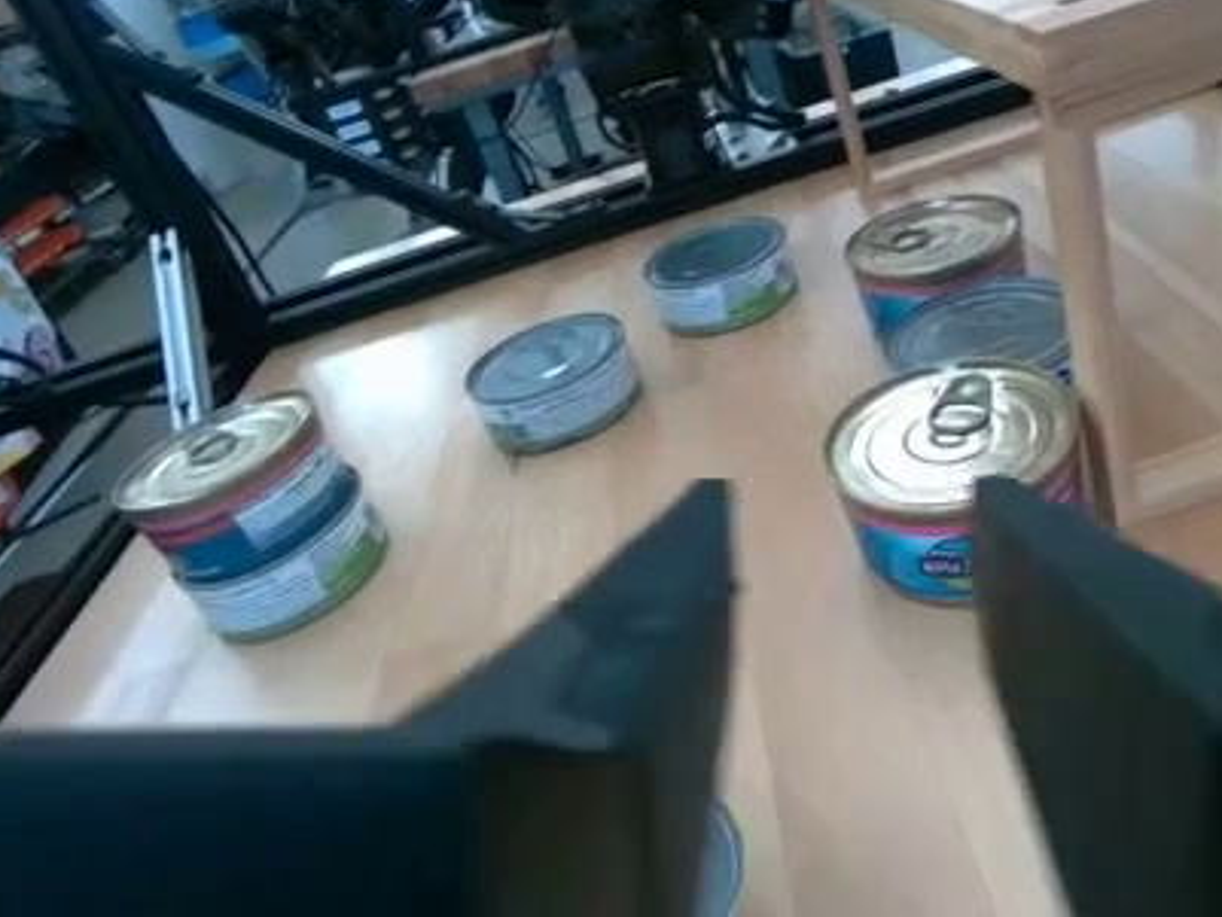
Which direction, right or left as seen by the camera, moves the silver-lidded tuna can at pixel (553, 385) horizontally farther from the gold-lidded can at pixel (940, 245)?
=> Left
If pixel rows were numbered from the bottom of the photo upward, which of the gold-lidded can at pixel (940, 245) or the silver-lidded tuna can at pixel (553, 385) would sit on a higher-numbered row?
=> The gold-lidded can
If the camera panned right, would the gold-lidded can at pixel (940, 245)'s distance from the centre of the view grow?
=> No
